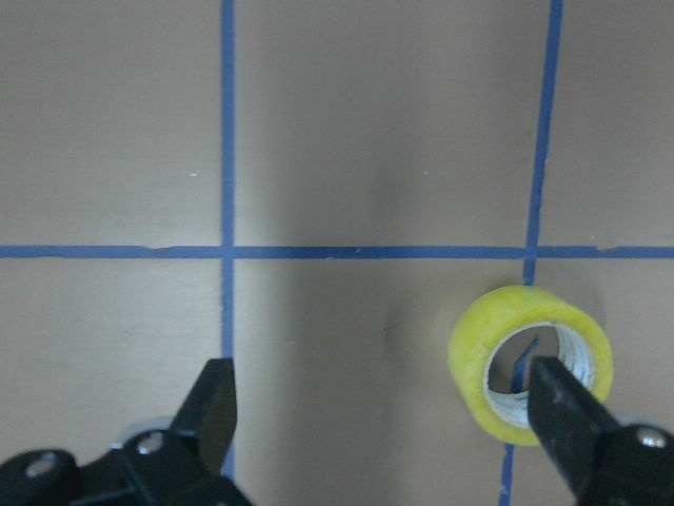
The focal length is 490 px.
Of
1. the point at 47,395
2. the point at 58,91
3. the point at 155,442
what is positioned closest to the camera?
the point at 155,442

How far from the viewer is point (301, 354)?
0.399 metres

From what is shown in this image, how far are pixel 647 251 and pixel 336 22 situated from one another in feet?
0.992

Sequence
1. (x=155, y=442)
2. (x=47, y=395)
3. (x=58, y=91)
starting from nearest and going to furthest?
(x=155, y=442) → (x=58, y=91) → (x=47, y=395)

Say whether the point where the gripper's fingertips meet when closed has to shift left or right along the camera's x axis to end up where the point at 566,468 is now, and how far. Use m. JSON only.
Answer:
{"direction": "right", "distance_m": 0.042}

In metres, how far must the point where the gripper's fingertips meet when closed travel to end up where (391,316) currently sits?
0.240

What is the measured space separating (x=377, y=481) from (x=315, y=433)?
70mm

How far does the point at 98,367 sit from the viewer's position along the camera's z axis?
394 millimetres

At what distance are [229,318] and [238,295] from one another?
21 mm

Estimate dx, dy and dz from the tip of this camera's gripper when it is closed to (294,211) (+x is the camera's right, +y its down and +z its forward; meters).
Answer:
(-0.051, -0.069, 0.218)

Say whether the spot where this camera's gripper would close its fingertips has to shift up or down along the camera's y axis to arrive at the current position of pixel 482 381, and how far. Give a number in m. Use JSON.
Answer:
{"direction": "down", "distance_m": 0.056}

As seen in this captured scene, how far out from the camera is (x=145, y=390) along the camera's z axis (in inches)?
15.71

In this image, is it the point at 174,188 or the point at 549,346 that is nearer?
the point at 174,188

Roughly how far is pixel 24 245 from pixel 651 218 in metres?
0.488

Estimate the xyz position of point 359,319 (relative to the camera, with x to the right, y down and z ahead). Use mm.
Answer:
(11, 55, 396)

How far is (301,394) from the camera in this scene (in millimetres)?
406

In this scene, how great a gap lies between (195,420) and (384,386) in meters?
0.314

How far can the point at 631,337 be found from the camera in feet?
1.349

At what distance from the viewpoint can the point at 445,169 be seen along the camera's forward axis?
37.6 cm

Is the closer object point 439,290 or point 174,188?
point 174,188

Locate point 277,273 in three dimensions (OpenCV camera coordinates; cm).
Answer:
(-5.3, 1.7, 38.6)

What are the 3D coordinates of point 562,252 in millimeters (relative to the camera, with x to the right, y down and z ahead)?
(174, 1, 394)

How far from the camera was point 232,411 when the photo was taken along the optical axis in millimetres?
141

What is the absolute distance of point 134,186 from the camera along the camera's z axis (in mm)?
369

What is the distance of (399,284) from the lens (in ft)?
1.288

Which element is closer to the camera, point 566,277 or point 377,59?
point 377,59

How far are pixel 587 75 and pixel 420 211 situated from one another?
0.159 m
